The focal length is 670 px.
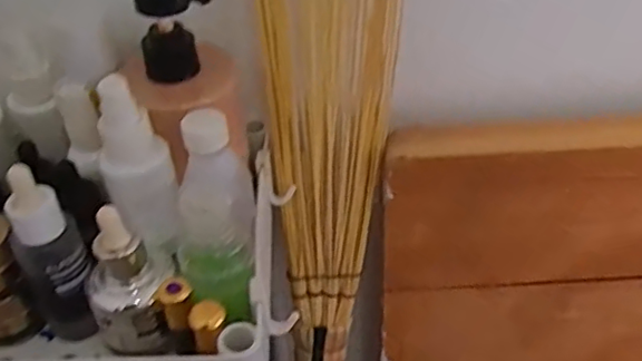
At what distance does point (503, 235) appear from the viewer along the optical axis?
0.465 meters

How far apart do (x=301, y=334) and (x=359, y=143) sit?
15.6cm

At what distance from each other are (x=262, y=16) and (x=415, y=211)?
0.161 metres

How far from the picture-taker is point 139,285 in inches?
13.68

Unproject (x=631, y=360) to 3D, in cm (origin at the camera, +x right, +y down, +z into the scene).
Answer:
(25.9, 15.0, 56.9)

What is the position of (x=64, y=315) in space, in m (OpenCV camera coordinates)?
(-0.146, 0.077, 0.378)

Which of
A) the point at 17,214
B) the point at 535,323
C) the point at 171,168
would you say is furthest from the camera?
the point at 535,323

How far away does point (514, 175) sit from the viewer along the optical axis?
43.6cm

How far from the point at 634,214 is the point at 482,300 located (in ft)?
0.401

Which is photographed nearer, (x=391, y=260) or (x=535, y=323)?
(x=391, y=260)

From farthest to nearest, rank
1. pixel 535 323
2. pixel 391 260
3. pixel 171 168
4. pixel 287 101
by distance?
1. pixel 535 323
2. pixel 391 260
3. pixel 287 101
4. pixel 171 168

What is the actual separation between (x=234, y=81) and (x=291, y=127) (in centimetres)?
5.2

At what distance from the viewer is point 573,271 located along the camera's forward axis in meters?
0.488

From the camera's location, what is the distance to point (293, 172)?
0.433 meters

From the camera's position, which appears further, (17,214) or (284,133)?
(284,133)

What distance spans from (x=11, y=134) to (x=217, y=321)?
19.2 cm

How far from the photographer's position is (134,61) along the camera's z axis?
38.6cm

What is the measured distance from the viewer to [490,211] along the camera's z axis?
45.2 cm

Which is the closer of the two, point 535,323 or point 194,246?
point 194,246

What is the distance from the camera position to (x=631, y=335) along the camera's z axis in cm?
54.7

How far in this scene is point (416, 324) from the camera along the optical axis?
526mm

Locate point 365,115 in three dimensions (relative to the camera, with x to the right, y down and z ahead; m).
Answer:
(0.027, -0.041, 0.421)

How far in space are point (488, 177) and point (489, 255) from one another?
6.9 cm
